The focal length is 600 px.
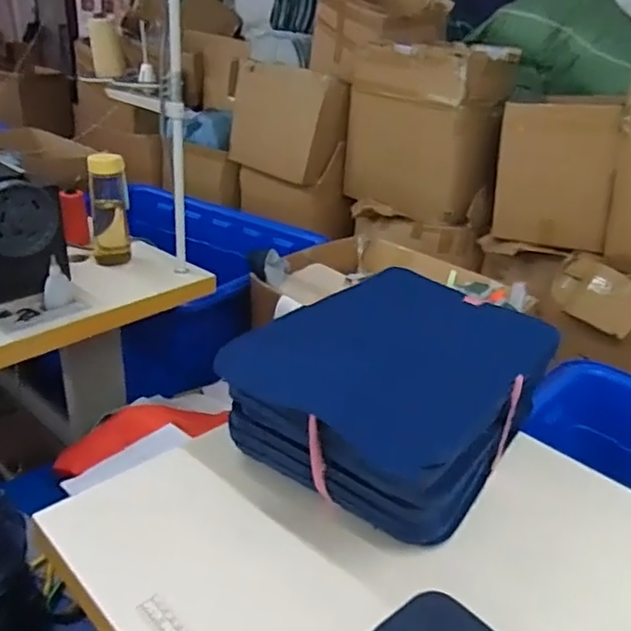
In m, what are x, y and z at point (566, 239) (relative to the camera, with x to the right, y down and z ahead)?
(0.965, -0.291, 2.295)

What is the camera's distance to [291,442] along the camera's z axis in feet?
2.028

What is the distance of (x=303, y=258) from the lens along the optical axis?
1596mm

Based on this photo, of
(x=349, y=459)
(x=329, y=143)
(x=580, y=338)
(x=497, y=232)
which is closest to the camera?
(x=349, y=459)

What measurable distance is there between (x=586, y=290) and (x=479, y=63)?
929 mm

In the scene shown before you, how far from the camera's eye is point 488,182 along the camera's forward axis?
7.934ft

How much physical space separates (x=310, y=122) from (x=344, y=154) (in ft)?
0.714

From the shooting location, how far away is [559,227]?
2.290m

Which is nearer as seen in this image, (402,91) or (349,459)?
(349,459)

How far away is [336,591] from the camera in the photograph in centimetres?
56.7

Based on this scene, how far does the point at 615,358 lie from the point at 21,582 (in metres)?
1.980

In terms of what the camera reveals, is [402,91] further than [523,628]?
Yes

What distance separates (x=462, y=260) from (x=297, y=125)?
1002 millimetres

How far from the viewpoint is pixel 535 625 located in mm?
544

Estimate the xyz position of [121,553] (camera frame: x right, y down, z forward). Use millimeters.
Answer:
(-177, 217, 544)

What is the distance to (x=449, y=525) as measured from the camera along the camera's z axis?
59.1 centimetres

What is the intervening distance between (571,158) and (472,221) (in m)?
0.460

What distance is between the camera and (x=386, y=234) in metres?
2.666

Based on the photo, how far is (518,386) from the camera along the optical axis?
64.2 cm

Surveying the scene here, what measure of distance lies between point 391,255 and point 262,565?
3.905 feet

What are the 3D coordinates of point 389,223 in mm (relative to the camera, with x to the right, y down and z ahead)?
(326, -407, 2631)

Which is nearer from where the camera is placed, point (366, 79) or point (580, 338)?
point (580, 338)

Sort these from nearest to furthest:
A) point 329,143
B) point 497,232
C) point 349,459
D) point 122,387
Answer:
point 349,459
point 122,387
point 497,232
point 329,143
